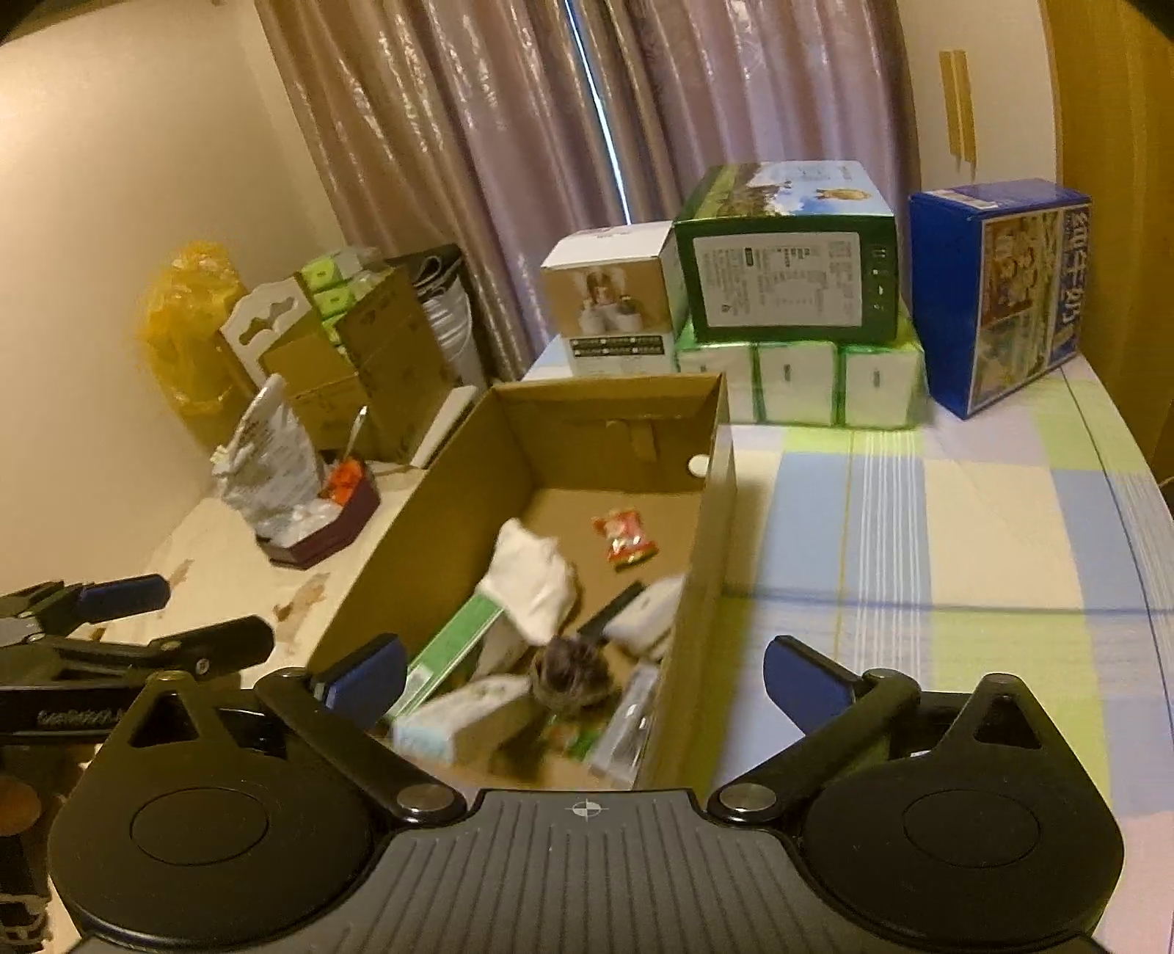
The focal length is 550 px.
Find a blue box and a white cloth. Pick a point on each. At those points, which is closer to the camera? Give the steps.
Blue box: at (1000, 253), depth ≈ 36.3 cm
White cloth: at (527, 581), depth ≈ 42.7 cm
Comparison: 36.3 < 42.7
Answer: blue box
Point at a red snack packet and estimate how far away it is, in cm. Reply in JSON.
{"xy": [629, 544], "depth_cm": 46.6}
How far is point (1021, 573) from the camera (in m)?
0.343
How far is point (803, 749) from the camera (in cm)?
6.6
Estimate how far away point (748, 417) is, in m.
0.560
